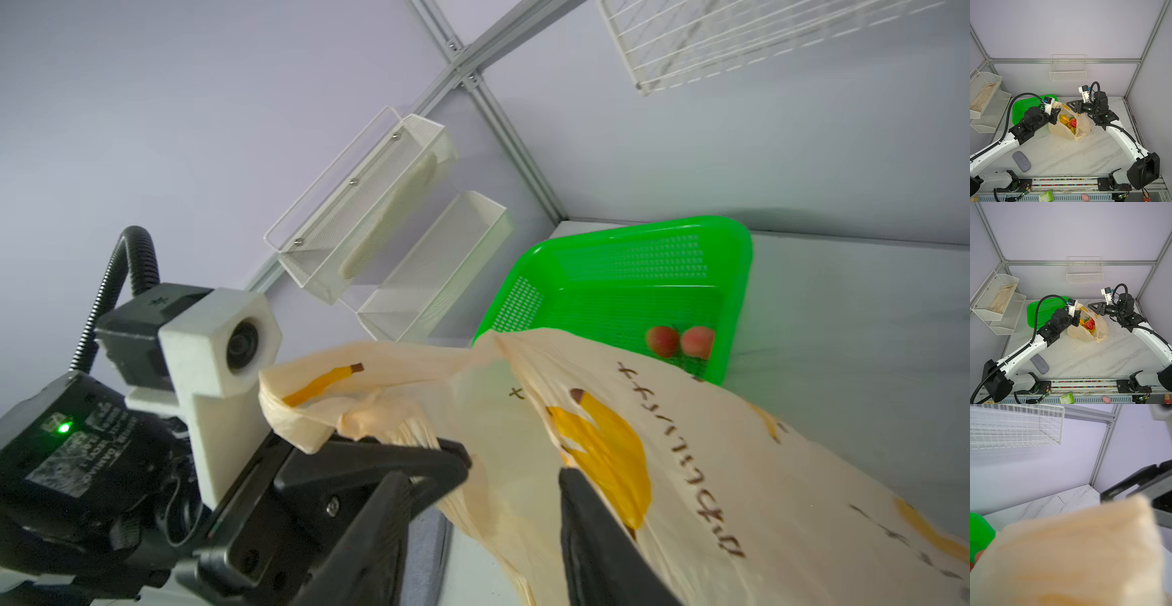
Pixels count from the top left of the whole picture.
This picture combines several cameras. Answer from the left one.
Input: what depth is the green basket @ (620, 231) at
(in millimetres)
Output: About 521 millimetres.
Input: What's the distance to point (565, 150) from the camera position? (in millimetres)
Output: Depth: 679 millimetres.
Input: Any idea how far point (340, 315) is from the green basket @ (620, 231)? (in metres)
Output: About 0.526 metres apart.
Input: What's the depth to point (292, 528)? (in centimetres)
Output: Depth: 15.1 centimetres.
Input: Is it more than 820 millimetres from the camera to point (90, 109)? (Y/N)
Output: N
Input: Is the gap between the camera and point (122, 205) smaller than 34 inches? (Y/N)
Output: Y
